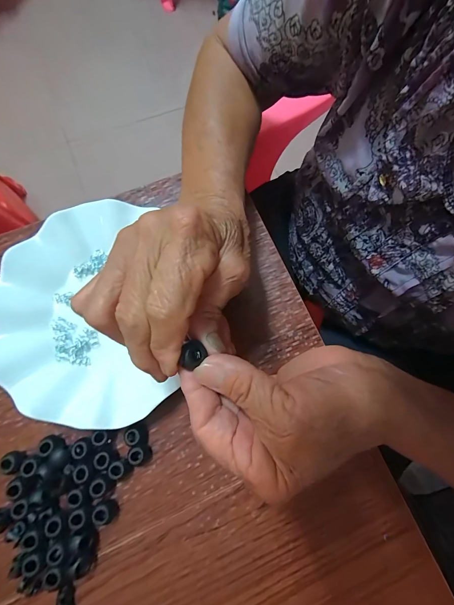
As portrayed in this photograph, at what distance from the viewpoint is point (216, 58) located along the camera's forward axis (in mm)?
242

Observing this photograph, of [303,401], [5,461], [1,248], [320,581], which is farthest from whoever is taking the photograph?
[1,248]

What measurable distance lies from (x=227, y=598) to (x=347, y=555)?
0.299 ft

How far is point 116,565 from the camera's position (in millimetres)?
221

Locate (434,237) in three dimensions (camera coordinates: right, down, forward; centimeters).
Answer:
(16.2, -5.1, 20.4)

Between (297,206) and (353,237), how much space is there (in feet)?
0.376

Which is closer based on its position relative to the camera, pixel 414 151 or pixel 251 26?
pixel 414 151

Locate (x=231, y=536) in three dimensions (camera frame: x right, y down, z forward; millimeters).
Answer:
(5, 173, 220)

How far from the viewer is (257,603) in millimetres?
208

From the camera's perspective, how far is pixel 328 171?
10.09 inches

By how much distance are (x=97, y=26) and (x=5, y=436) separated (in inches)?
66.58

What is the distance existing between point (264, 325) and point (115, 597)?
0.727 feet

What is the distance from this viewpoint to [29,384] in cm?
23.7

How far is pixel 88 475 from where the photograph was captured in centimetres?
22.7

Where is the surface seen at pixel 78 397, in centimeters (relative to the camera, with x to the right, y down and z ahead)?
(-11.4, 7.3, 23.6)

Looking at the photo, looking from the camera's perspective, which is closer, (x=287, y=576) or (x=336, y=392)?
(x=336, y=392)

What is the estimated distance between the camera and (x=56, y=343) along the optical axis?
10.03 inches

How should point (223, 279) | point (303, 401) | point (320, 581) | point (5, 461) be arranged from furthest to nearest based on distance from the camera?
1. point (5, 461)
2. point (320, 581)
3. point (223, 279)
4. point (303, 401)

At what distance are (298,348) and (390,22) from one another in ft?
0.740

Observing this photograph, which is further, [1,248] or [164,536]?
[1,248]

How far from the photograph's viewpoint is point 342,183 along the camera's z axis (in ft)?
0.800

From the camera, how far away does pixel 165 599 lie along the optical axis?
213mm

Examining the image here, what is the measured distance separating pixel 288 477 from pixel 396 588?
17.7 cm
